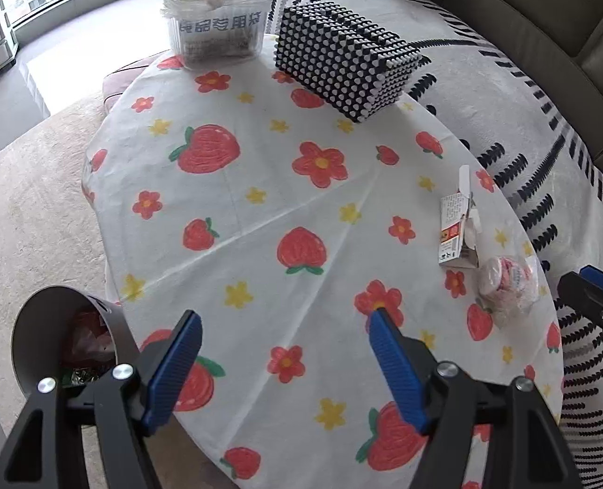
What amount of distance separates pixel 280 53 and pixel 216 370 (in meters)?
0.43

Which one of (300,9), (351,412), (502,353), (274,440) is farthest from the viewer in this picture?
(300,9)

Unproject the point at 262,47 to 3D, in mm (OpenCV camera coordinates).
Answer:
(-61, -330, 397)

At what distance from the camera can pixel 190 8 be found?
253 millimetres

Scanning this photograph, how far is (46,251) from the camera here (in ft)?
1.87

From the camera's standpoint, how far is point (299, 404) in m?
0.23

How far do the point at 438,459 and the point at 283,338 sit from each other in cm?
21.4

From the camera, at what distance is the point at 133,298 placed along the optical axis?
9.22 inches

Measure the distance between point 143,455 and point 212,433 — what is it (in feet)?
0.66

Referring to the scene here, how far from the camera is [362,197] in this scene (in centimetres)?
32.5

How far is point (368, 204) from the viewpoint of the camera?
1.058 ft

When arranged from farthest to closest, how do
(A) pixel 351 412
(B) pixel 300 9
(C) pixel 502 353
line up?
1. (B) pixel 300 9
2. (C) pixel 502 353
3. (A) pixel 351 412

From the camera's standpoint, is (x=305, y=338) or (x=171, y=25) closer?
(x=305, y=338)

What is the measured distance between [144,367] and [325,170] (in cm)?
29.5

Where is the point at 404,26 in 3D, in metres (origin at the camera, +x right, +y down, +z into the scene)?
(0.261, -0.527, 0.519)

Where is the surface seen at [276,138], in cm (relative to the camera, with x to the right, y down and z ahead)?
(-2.9, -13.0, 33.6)

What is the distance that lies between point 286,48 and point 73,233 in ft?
2.32

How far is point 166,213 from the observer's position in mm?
273

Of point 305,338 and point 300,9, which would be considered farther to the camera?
point 300,9

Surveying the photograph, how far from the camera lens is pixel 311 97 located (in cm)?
38.1

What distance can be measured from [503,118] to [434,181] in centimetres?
30.1

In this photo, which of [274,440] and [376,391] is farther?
[376,391]

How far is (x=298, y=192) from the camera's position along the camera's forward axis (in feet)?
1.02
